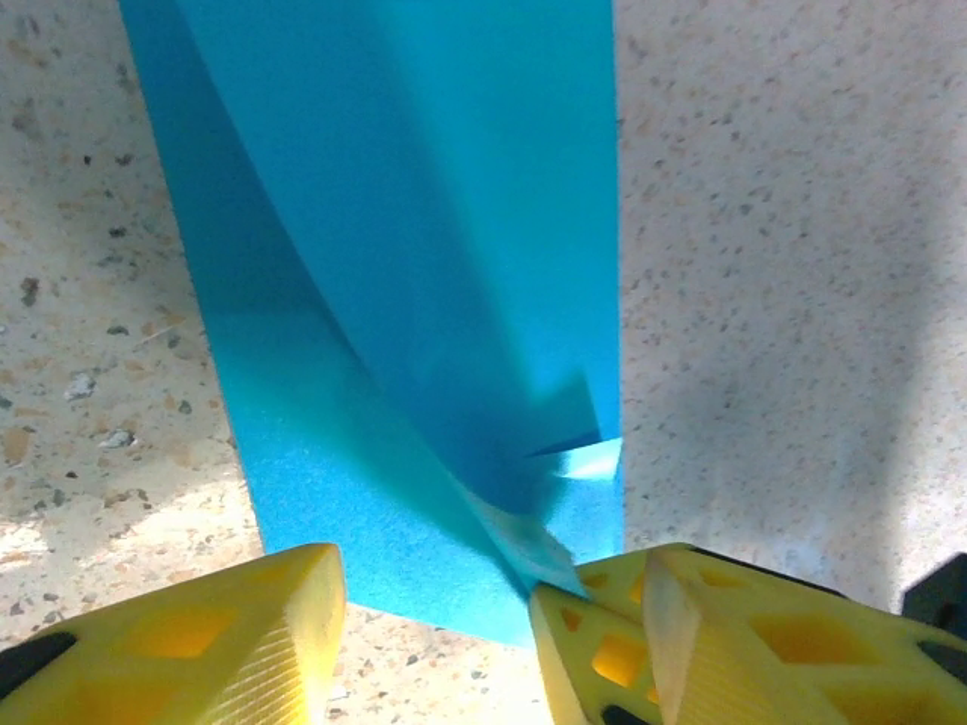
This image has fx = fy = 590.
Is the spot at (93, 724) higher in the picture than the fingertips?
no
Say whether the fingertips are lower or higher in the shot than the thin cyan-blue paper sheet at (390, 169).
lower
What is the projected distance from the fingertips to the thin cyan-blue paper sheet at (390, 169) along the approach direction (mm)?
49 millimeters
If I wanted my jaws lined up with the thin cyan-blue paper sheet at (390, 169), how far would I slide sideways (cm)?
left: 2.0 centimeters
